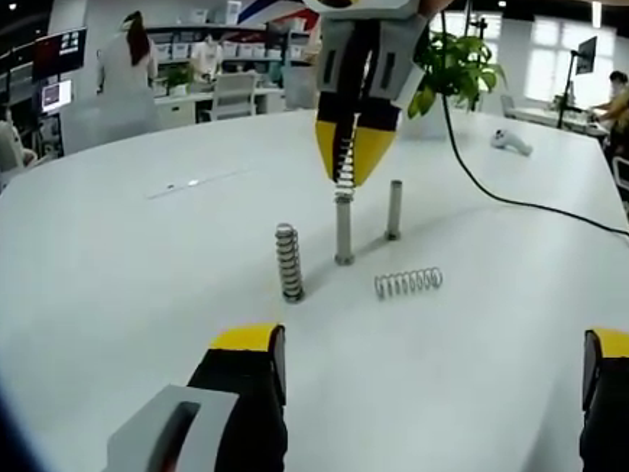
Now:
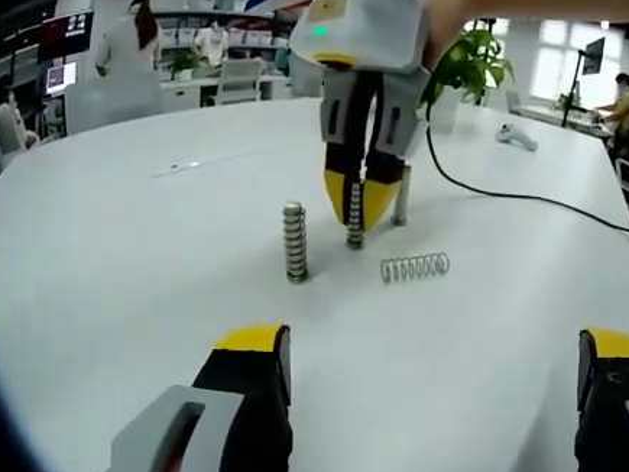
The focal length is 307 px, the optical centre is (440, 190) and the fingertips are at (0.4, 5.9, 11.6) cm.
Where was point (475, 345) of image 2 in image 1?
[471, 358]
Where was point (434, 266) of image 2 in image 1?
[428, 280]
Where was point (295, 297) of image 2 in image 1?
[291, 315]
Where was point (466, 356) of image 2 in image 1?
[463, 369]
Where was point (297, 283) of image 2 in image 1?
[293, 302]
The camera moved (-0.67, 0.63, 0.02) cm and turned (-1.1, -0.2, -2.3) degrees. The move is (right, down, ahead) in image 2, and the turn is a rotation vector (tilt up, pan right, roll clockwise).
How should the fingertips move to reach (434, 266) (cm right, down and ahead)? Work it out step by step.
Same point in image 1: (428, 280)
Lens distortion: small
Without the rotation = (428, 280) rotated by (1.1, 0.2, 2.3) degrees = (426, 273)
Shift in x = 426 - 434 = -8 px, too small to triangulate
Depth ≈ 24.0 cm
Right of the camera ≈ -0.5 cm
Down from the camera ≈ 6.1 cm
From the fingertips = (right, down, depth) - fingertips = (-0.5, 6.1, 24.0) - (0.4, 5.9, 11.6) = (-0.9, 0.2, 12.4) cm
Would the fingertips close on that exact spot? no
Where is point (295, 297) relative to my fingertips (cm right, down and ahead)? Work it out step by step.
Same point in image 1: (291, 315)
Lens distortion: too large to triangulate
Depth ≈ 17.8 cm
Right of the camera ≈ -9.6 cm
Down from the camera ≈ 7.1 cm
From the fingertips = (right, down, depth) - fingertips = (-9.6, 7.1, 17.8) - (0.4, 5.9, 11.6) = (-10.0, 1.2, 6.2) cm
Would the fingertips close on that exact spot? no
